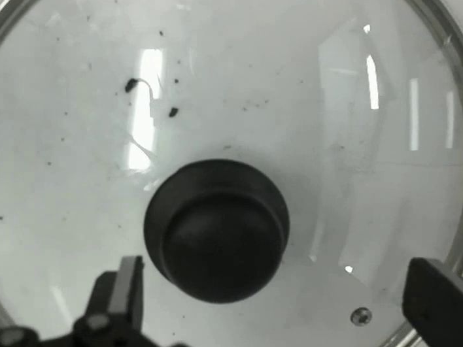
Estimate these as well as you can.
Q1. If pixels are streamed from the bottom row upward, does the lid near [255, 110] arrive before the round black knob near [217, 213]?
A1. No

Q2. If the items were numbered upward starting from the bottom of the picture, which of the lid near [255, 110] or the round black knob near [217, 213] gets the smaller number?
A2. The round black knob

